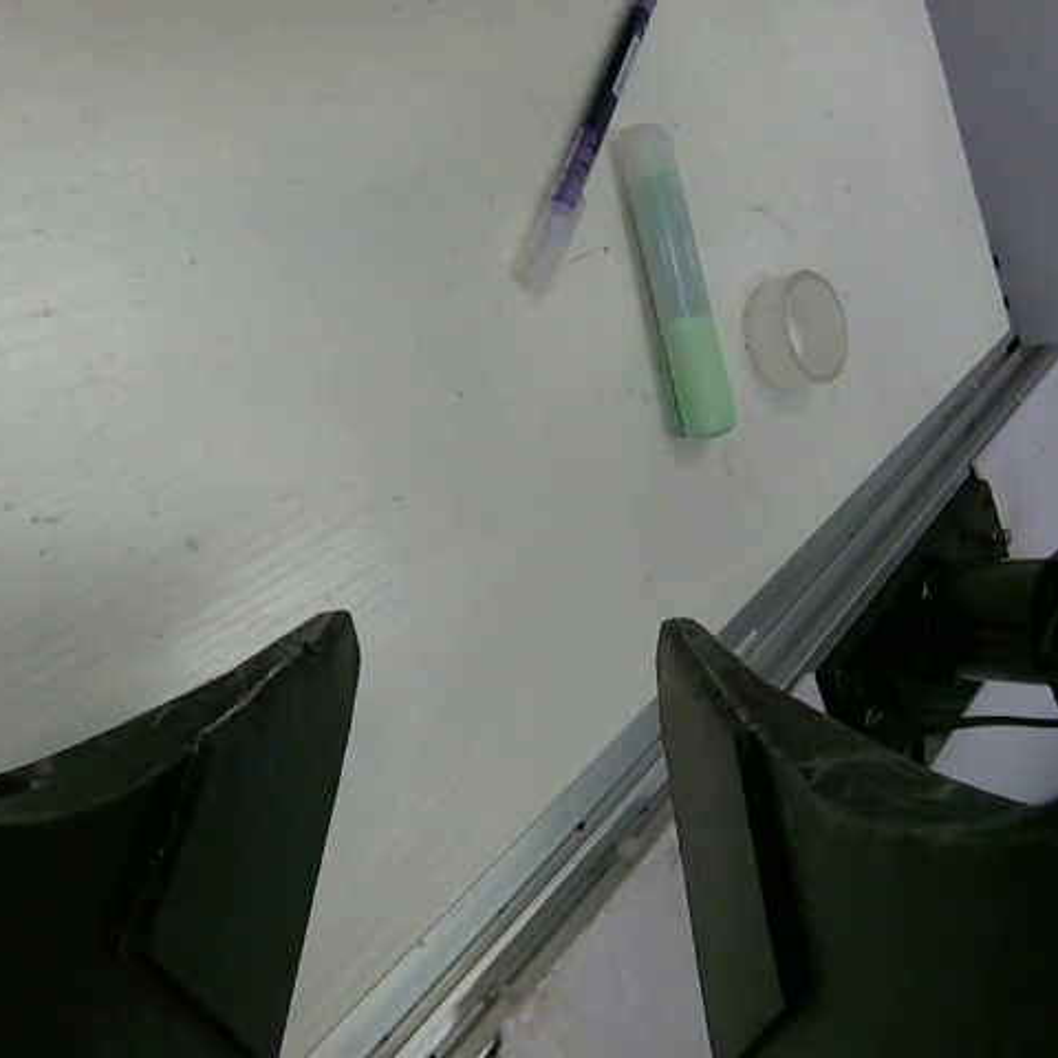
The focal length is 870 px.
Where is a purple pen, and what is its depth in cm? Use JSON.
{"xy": [558, 219], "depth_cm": 30.2}
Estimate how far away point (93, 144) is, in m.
0.20
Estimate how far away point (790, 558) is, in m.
0.39
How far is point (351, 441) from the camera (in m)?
0.25
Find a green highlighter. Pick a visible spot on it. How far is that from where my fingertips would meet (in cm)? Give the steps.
Where the fingertips would meet: pixel (503, 635), depth ≈ 14.9 cm
Green highlighter: pixel (691, 347), depth ≈ 32.3 cm
Forward = object depth − fingertip depth = 32.3 − 14.9 = 17.4 cm
Right of the fingertips ≈ 6.4 cm
Down from the fingertips ≈ -8.8 cm
Distance = √(forward² + right² + down²) = √(17.4² + 6.4² + (-8.8)²) = 20.5 cm
